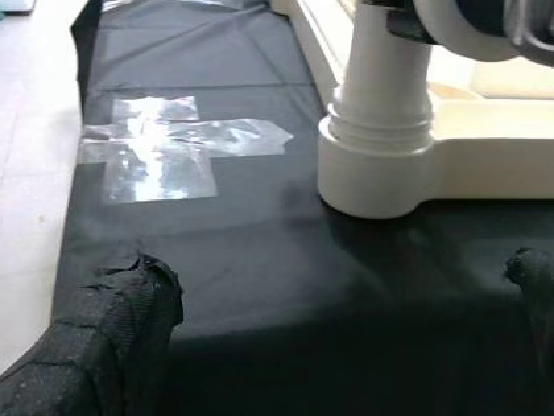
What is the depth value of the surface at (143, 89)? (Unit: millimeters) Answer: Approx. 411 millimeters.
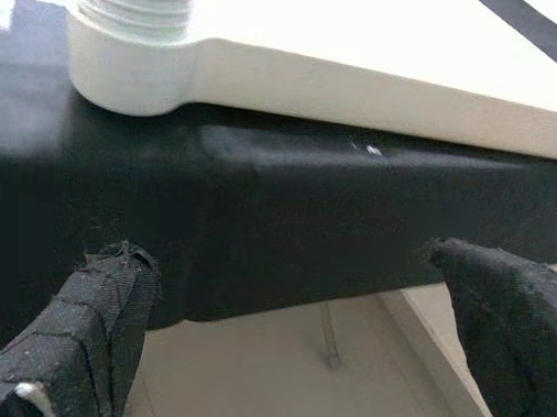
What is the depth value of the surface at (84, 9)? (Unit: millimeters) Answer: Approx. 181 millimeters.
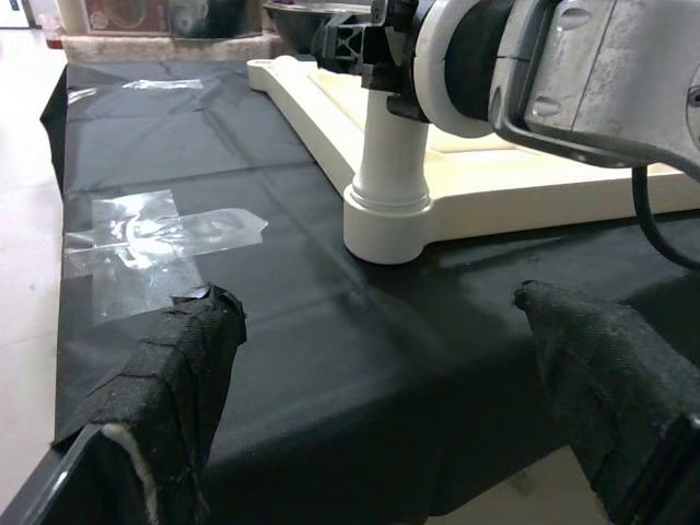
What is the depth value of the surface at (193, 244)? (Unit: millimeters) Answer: Approx. 289 millimeters.
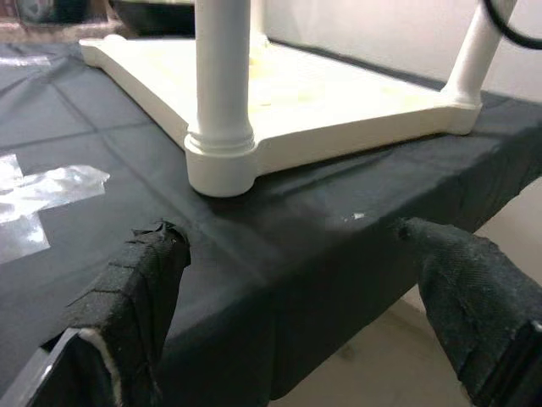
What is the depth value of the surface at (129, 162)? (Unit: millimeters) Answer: Approx. 312 millimeters.
